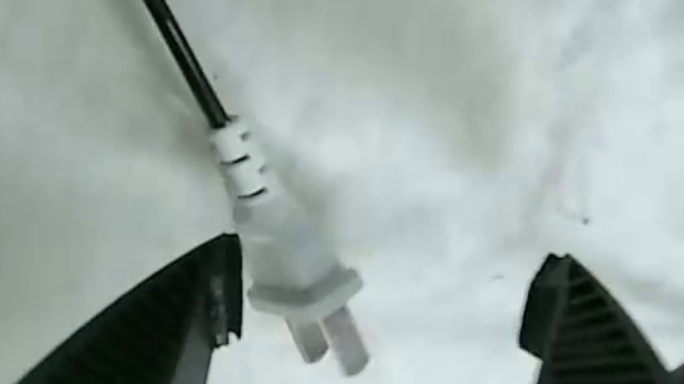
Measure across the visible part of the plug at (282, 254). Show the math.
Actual span ≈ 1.7 cm
Edges: (252, 278), (318, 227)
Apparent span = √((318 - 252)² + (278 - 227)²) = 83 px
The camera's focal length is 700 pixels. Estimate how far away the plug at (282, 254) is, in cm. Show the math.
Distance = focal length · actual span / apparent span = 700 · 1.7 / 83 = 14.3 cm
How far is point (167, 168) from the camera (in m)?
0.136
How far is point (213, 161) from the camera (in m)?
0.135
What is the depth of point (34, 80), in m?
0.129
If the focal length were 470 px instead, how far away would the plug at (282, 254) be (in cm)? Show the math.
Distance = focal length · actual span / apparent span = 470 · 1.7 / 83 = 9.6 cm
